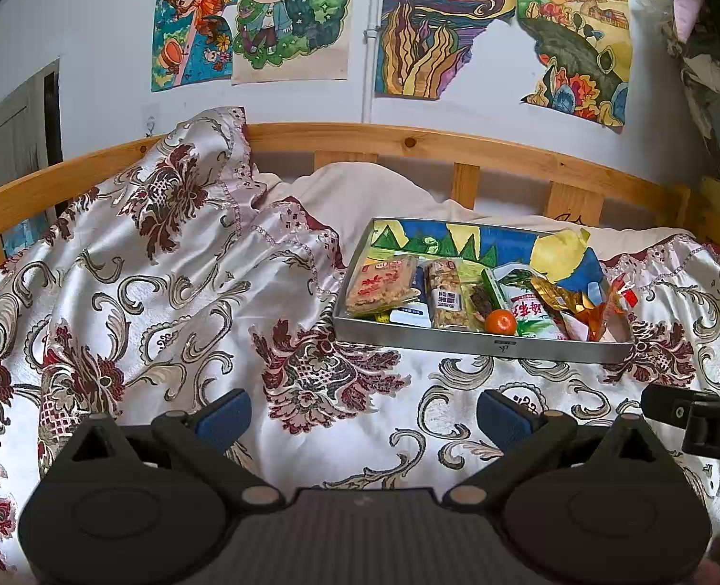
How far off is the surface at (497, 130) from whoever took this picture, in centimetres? Around 60 centimeters.
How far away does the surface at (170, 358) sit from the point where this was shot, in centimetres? Around 29 centimeters.
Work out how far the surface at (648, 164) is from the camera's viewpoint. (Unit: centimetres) Around 54 centimeters.
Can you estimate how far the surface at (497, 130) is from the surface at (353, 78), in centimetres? Around 30 centimeters.
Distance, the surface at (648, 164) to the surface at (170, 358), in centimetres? Around 91 centimeters.
